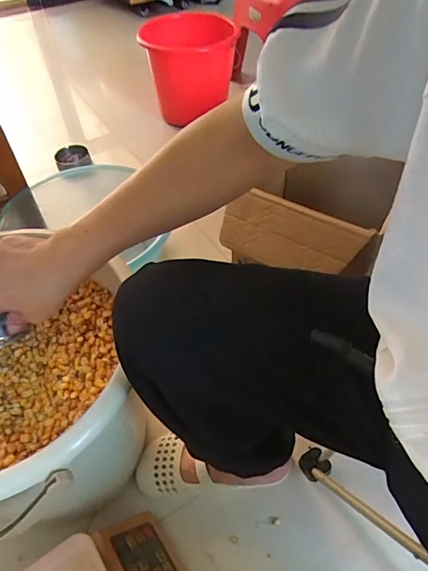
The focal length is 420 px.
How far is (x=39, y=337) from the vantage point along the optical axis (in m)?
0.560

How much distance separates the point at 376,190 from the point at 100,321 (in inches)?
18.97

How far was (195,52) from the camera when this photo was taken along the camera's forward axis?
44.57 inches

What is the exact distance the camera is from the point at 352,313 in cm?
39.0

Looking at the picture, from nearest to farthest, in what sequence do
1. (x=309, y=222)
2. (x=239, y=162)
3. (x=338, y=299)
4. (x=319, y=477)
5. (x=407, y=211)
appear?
(x=407, y=211)
(x=239, y=162)
(x=338, y=299)
(x=309, y=222)
(x=319, y=477)

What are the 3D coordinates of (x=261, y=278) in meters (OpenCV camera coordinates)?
(0.044, -0.006, 0.389)

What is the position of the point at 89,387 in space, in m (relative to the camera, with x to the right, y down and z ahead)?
(-0.143, 0.117, 0.483)

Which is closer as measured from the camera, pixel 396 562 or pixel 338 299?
pixel 338 299

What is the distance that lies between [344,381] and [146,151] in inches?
62.77

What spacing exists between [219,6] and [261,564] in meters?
2.280

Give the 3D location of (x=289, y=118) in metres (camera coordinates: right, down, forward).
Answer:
(0.053, -0.117, 0.298)

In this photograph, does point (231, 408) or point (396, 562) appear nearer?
point (231, 408)

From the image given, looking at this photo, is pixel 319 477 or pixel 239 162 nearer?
pixel 239 162

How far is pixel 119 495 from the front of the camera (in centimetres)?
63.6

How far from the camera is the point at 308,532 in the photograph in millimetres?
613

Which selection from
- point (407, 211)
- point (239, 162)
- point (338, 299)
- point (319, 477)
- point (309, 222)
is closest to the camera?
point (407, 211)

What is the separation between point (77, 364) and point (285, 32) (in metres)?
0.407

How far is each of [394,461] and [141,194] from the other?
333 millimetres

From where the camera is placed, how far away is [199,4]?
199.9 centimetres

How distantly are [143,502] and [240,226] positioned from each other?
0.440 m

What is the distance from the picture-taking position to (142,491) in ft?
2.105

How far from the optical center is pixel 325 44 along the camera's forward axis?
283 mm

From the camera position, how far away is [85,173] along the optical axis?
38.69 inches
